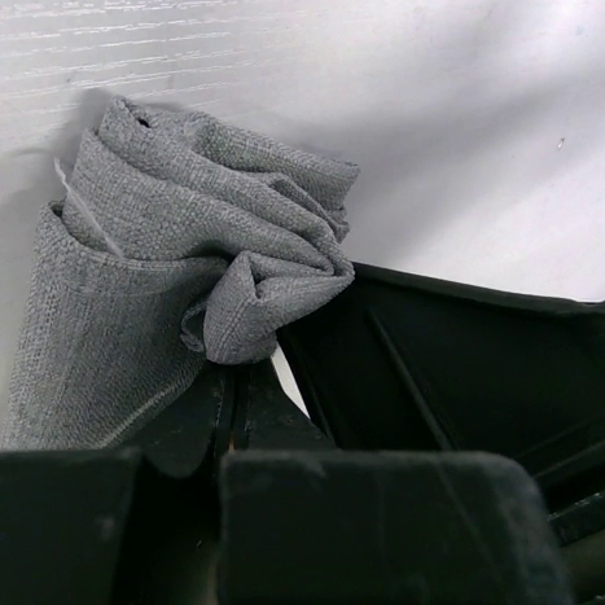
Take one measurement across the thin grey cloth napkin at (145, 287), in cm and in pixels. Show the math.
Actual size ≈ 5.8 cm
Edges: (36, 268), (304, 315)
Size in the image = √((304 - 36)² + (315 - 268)²) = 272 px
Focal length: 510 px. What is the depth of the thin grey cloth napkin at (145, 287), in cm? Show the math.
Distance = focal length · actual size / size in the image = 510 · 5.8 / 272 = 10.9 cm
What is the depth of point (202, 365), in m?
0.123
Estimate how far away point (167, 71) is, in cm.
10.2
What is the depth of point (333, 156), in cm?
13.9
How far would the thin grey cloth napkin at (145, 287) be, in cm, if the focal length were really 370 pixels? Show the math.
Distance = focal length · actual size / size in the image = 370 · 5.8 / 272 = 7.9 cm
